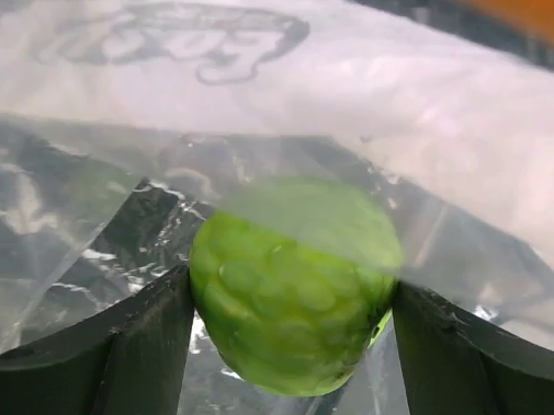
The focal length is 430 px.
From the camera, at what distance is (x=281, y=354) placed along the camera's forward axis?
118mm

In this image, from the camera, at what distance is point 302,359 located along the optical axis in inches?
4.66

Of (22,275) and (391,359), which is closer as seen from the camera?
(22,275)

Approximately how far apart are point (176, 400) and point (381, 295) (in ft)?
0.215

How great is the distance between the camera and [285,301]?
115mm

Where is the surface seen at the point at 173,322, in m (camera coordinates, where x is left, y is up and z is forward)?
(0.027, -0.030, 0.113)

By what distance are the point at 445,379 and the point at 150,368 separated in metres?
0.065

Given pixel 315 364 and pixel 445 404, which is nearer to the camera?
pixel 445 404

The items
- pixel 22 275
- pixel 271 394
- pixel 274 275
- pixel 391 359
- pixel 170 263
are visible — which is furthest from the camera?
pixel 391 359

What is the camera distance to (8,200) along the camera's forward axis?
0.190 meters

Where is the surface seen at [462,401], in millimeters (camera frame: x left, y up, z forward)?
(-36, -38, 80)

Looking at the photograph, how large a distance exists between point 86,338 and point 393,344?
0.273m

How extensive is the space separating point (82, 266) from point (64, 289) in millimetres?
13

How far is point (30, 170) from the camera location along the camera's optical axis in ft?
0.636

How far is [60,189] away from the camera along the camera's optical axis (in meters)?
0.200

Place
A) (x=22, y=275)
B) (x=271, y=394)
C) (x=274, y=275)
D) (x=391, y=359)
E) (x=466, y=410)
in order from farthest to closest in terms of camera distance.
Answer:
(x=391, y=359) → (x=271, y=394) → (x=22, y=275) → (x=274, y=275) → (x=466, y=410)

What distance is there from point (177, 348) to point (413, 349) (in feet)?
0.211

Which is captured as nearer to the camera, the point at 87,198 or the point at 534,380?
the point at 534,380

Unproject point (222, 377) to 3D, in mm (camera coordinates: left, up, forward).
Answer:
(31, -98, 245)

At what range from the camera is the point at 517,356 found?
0.237 ft

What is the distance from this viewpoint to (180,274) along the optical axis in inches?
5.18

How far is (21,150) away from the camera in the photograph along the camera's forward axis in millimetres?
192

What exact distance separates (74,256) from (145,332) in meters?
0.129
